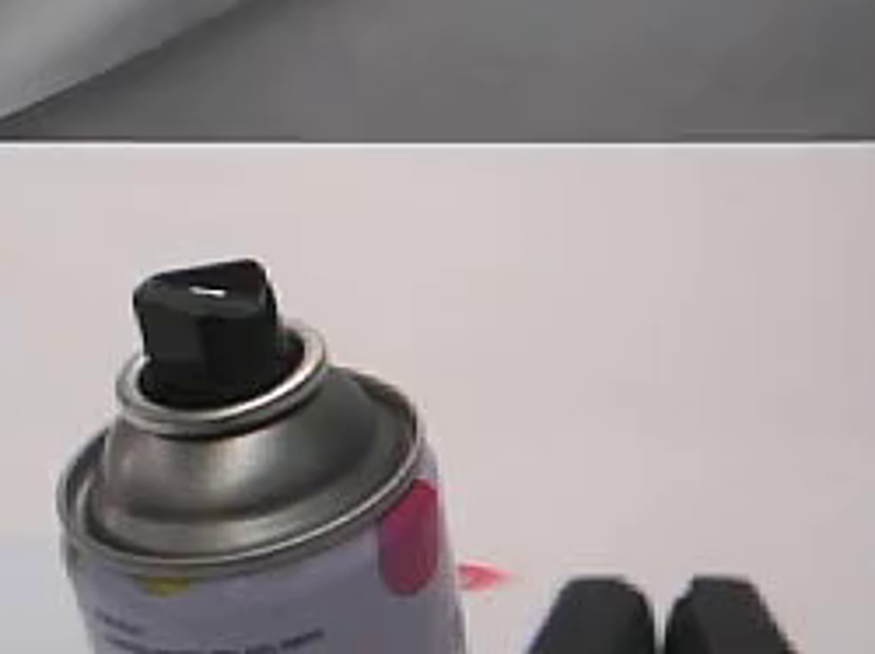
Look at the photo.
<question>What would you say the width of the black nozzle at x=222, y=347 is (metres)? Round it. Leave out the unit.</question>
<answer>0.02</answer>
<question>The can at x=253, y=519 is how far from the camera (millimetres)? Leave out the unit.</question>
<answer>259</answer>
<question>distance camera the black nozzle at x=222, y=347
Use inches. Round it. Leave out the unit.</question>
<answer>10</answer>
